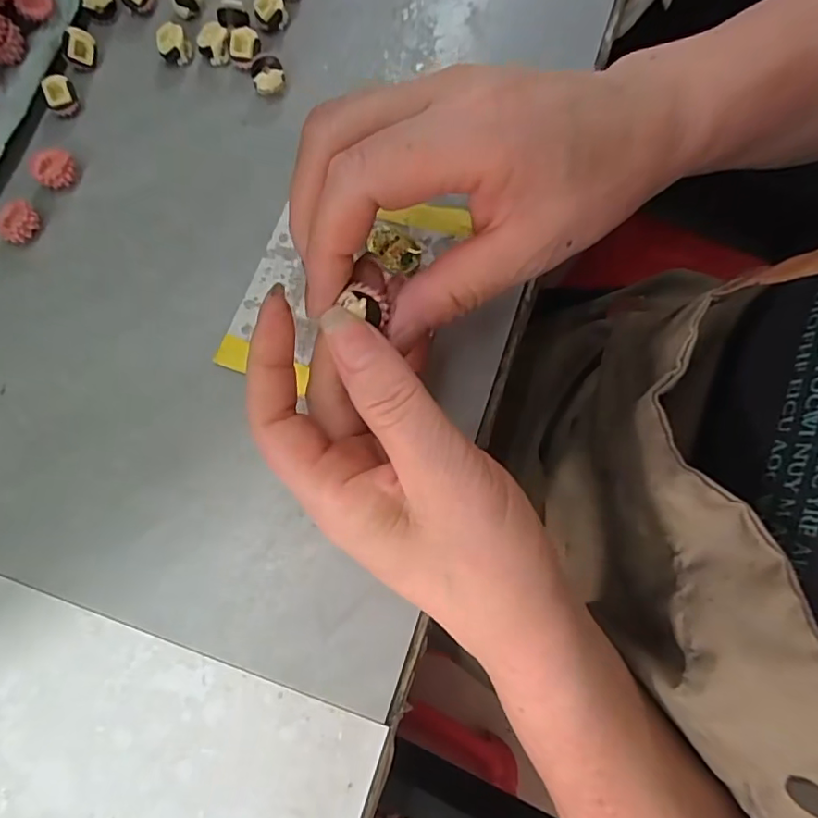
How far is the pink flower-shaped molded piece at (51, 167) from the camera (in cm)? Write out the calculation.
Edges: (29, 170), (79, 170)
Actual span ≈ 2.5 cm
Span in the image = 79 - 29 = 50 px
Focal length ≈ 540 px
Depth = focal length × actual span / span in the image = 540 × 2.5 / 50 = 27.0 cm
